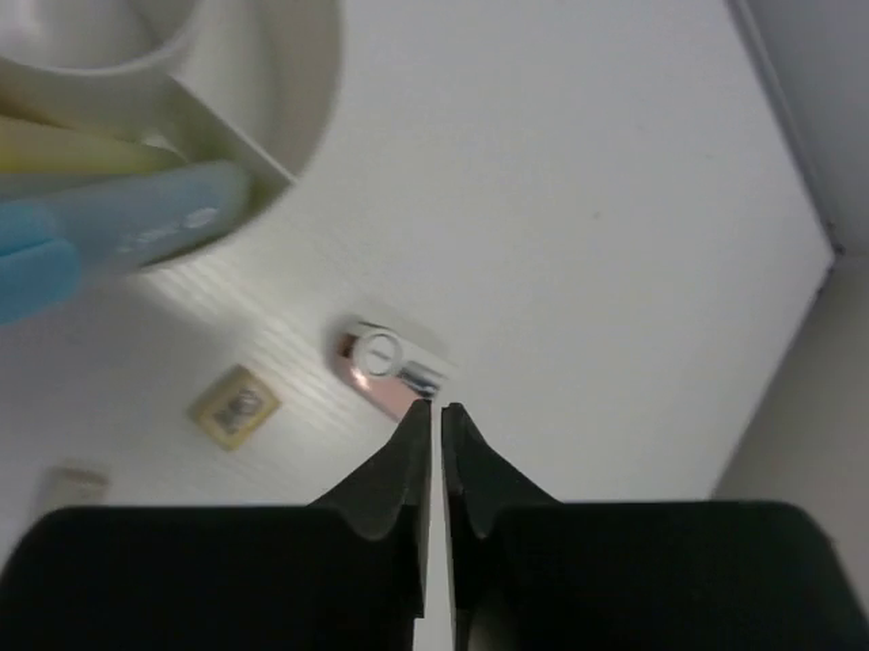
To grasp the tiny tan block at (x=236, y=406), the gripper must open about 3.3 cm.
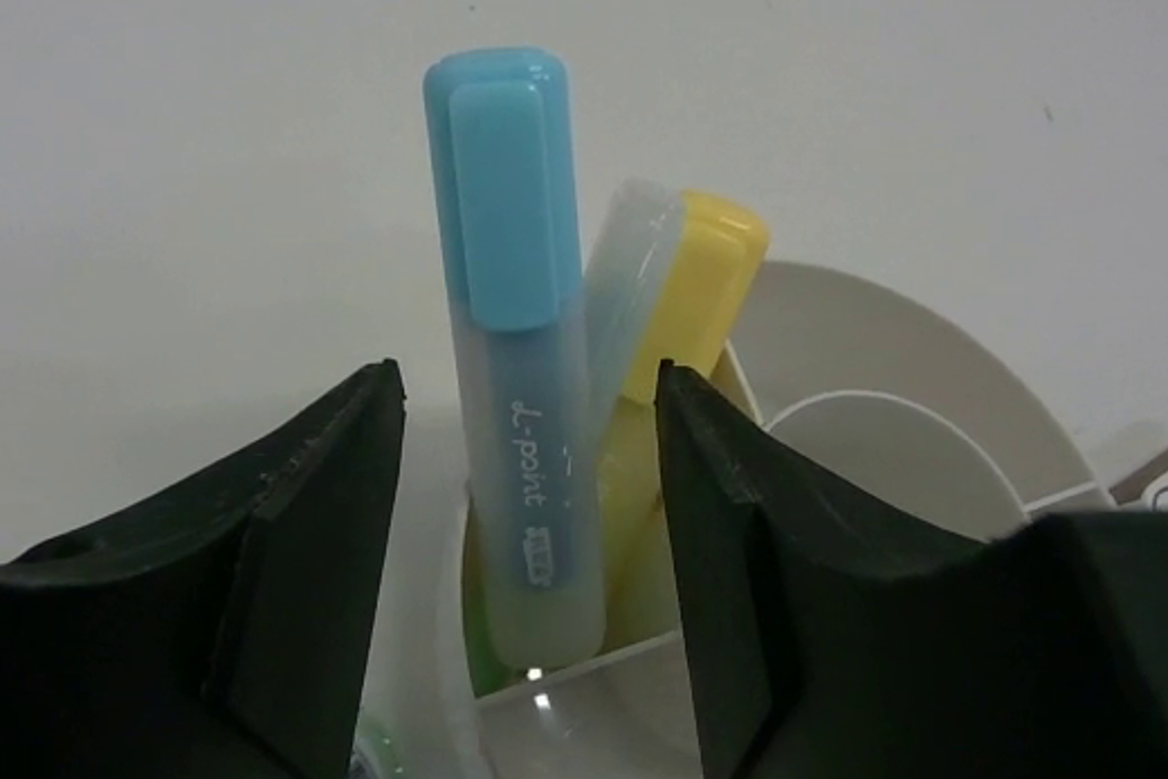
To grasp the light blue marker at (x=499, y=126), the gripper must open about 2.1 cm.
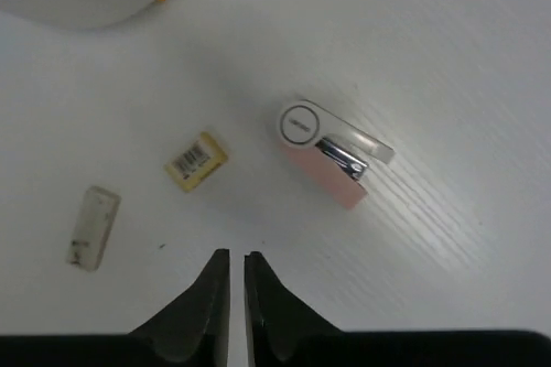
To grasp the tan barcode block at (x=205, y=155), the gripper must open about 2.0 cm.
